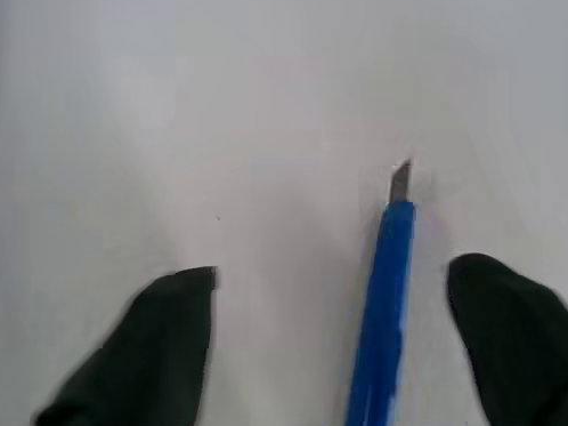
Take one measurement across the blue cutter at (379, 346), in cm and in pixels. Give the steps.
True span ≈ 1.2 cm
Edge pixels: (359, 344), (402, 350)
Span in pixels = √((402 − 359)² + (350 − 344)²) = 43 px
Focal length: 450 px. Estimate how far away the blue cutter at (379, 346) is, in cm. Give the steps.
Distance from the camera = focal length × true span / span in pixels = 450 × 1.2 / 43 = 12.6 cm
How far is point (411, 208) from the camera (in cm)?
14.2
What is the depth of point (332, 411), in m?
0.125
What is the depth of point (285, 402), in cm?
12.5
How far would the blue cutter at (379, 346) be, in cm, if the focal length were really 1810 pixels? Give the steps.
Distance from the camera = focal length × true span / span in pixels = 1810 × 1.2 / 43 = 50.5 cm
